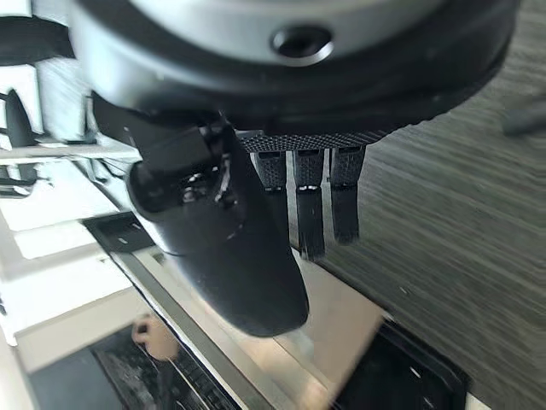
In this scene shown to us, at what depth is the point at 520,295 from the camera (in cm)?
57.6

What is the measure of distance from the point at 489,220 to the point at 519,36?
369 mm

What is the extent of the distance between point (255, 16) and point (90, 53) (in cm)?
3.1

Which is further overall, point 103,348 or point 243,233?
point 103,348

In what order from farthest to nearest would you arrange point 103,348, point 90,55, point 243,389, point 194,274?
point 103,348 > point 243,389 > point 194,274 > point 90,55

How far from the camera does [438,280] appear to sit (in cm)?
68.0

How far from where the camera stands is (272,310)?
82mm

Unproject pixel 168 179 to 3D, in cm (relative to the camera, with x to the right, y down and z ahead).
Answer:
(-2.4, -0.8, 6.1)

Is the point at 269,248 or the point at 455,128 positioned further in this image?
the point at 455,128

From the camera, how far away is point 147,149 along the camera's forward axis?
58mm

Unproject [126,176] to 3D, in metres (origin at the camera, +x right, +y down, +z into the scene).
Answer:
(-0.034, -0.009, 0.061)

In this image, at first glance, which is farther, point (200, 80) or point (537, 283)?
point (537, 283)

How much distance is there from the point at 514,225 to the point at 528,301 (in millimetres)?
175

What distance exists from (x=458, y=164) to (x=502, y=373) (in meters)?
0.531

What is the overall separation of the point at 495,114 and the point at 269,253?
690 mm

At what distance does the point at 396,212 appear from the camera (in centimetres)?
70.3

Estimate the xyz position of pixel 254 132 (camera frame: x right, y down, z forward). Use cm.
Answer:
(-0.5, -2.7, 8.5)

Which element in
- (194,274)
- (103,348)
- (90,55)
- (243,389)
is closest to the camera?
(90,55)

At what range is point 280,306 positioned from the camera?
0.083 m

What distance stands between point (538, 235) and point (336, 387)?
0.565 meters

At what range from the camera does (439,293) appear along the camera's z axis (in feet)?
2.245

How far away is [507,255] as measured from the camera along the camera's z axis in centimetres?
57.8

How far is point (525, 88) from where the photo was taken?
0.493m
